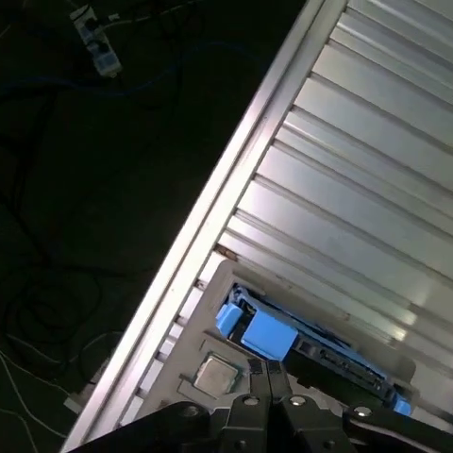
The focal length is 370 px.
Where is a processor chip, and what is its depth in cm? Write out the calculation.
Location: (216, 377)
Edge pixels: (199, 368), (232, 385)
Size in pixels = √((232 - 199)² + (385 - 368)²) = 37 px
Physical size ≈ 3.5 cm
Depth = focal length × physical size / size in pixels = 370 × 3.5 / 37 = 35.0 cm
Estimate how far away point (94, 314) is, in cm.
118.1
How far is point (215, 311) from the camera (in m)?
0.35
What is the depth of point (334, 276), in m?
0.37
